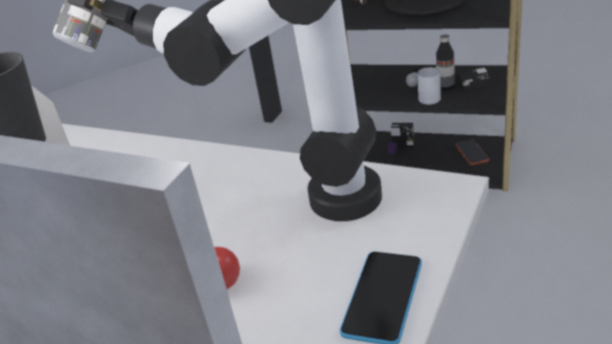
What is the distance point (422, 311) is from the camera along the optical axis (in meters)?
0.831

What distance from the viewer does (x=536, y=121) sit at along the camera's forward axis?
2.488 meters

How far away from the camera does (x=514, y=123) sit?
236.1cm

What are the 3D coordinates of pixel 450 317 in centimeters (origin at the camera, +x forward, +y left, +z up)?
(177.0, -38.4, -38.7)

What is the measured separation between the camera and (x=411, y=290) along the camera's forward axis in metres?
0.853

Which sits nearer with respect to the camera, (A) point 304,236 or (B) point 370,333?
(B) point 370,333

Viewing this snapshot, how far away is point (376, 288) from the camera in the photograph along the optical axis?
864mm

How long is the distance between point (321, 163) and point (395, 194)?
5.91 inches

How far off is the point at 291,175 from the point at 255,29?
0.321 metres

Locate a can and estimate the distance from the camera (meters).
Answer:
[82, 20], 0.987 meters

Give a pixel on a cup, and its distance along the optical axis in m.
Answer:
(2, 95), 0.763 m

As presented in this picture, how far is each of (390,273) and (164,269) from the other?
62.1 cm

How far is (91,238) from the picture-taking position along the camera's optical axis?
12.02 inches

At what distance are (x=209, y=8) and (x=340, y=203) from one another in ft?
1.087

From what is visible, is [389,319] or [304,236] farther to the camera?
[304,236]

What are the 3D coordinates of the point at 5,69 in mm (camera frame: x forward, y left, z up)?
(818, 372, 127)

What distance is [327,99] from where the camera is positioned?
2.975 feet

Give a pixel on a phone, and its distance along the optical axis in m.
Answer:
(382, 298), 0.848 m

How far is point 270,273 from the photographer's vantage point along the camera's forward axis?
0.927m
